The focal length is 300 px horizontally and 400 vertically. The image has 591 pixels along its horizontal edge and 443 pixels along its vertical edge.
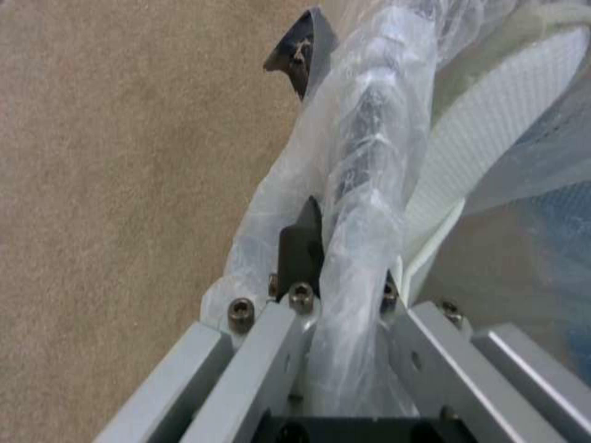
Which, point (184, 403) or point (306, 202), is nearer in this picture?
point (184, 403)

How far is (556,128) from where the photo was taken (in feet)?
0.574

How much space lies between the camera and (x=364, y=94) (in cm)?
11.3

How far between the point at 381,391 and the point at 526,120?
0.148 meters

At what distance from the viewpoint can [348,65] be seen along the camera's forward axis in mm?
126

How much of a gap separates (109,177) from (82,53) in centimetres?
14.6

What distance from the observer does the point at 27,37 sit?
407mm

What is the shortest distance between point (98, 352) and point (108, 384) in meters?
0.031

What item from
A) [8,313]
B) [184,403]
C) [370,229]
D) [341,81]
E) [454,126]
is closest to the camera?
[184,403]

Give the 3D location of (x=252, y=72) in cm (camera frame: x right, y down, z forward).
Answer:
(-6.1, -16.6, 43.9)

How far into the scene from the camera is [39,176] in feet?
1.238

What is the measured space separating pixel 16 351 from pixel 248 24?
1.436 ft

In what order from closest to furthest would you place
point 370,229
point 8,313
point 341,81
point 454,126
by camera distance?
1. point 370,229
2. point 341,81
3. point 454,126
4. point 8,313

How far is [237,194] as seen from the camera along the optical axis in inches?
15.95

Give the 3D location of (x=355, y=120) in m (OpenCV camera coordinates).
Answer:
(0.023, -0.029, 0.112)

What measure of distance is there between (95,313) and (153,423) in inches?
14.51

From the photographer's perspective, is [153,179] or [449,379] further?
[153,179]

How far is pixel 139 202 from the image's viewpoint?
15.22 inches

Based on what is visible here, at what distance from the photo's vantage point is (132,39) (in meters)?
0.423

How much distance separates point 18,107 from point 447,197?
51.4 cm

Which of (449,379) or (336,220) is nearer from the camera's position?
(449,379)

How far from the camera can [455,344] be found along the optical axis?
7.7cm

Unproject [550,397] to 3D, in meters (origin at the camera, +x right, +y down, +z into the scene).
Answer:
(0.057, 0.029, 0.065)
